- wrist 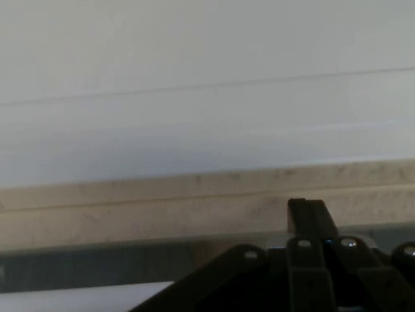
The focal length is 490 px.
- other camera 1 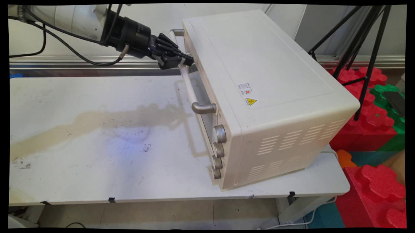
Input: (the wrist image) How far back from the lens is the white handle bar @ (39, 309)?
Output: 0.204 meters.
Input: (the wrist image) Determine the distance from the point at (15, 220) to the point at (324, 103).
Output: 0.155 meters.
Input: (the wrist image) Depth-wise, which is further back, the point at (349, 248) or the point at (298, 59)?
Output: The point at (298, 59).
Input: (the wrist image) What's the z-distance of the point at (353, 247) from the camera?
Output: 0.136 meters.
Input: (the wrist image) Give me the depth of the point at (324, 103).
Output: 0.234 meters.
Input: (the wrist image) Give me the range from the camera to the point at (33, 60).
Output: 0.271 meters.
